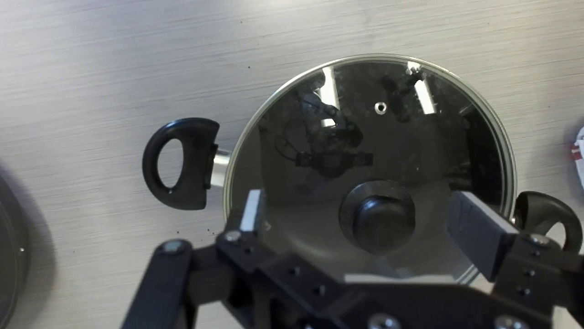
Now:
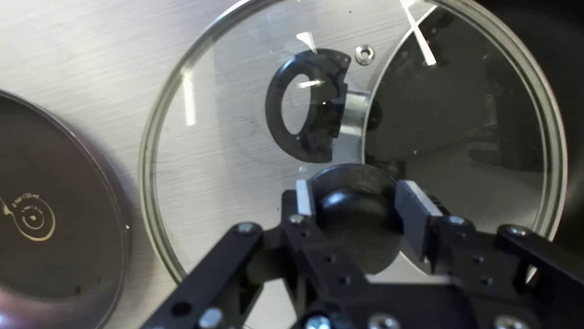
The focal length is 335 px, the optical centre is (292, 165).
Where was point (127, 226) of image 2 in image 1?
[22, 248]
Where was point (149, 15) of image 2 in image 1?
[54, 44]
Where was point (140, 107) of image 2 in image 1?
[42, 130]
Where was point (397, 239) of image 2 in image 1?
moved
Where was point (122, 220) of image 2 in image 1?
[16, 243]
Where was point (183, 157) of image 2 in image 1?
[87, 181]
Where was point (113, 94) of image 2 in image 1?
[13, 115]
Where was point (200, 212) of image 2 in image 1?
[103, 232]
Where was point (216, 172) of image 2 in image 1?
[120, 197]
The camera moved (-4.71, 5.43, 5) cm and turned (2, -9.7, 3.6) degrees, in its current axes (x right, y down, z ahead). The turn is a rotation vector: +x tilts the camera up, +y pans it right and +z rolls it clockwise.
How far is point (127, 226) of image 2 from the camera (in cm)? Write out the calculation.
Match in image 1: (22, 248)
Lens distortion: small
Without the rotation = (22, 248) rotated by (-2, 9.7, -3.6) degrees = (108, 264)
Disparity in y = 264 − 226 = 38 px
Pixels from centre = 264 − 165 = 99 px
Depth = (focal length × move down − pixels from centre × move ahead) / disparity = (335 × 5.43 − 99 × 5) / 38 = (1819.05 − 495) / 38 = 1324.05 / 38 = 34.8 cm
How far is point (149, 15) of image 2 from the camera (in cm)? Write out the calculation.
Match in image 1: (54, 44)
Lens distortion: small
Without the rotation = (54, 44) rotated by (-2, 9.7, -3.6) degrees = (127, 80)
Disparity in y = 80 − 15 = 65 px
Pixels from centre = 80 − 165 = -85 px
Depth = (focal length × move down − pixels from centre × move ahead) / disparity = (335 × 5.43 − (-85) × 5) / 65 = (1819.05 − (-425)) / 65 = 2244.05 / 65 = 34.5 cm
